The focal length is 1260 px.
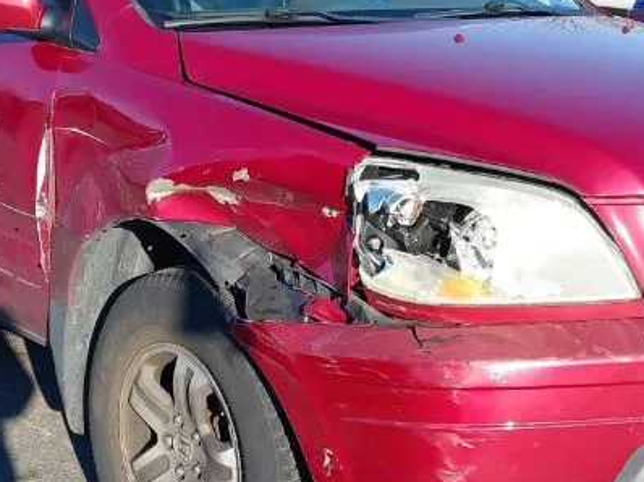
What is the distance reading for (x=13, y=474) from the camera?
3.71m

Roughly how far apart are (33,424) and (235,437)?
1.59m

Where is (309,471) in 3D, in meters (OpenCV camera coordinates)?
(-0.02, 0.47, 2.57)

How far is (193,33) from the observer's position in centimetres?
307

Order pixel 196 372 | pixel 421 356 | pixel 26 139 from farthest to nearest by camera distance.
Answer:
pixel 26 139 → pixel 196 372 → pixel 421 356

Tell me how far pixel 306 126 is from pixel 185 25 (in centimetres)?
63

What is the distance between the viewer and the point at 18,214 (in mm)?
3436

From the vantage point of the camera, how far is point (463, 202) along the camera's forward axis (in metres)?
2.48

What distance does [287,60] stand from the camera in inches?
112

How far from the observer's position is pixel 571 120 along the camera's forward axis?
2.56 m

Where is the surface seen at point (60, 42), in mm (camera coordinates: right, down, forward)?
(-681, -516, 3253)

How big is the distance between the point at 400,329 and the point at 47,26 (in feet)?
4.62

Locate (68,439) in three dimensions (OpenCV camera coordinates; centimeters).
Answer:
(-80, 62, 397)

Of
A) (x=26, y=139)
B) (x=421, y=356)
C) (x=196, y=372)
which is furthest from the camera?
(x=26, y=139)

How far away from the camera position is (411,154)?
2.51 m

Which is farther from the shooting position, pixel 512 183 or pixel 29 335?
pixel 29 335

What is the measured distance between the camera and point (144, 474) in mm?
3069

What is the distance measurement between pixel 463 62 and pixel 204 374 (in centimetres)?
92

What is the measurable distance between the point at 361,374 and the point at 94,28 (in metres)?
1.29

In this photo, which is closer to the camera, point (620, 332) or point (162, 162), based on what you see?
point (620, 332)

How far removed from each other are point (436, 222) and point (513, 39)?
2.85ft

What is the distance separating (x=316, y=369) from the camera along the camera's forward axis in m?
2.44

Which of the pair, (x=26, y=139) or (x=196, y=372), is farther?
(x=26, y=139)
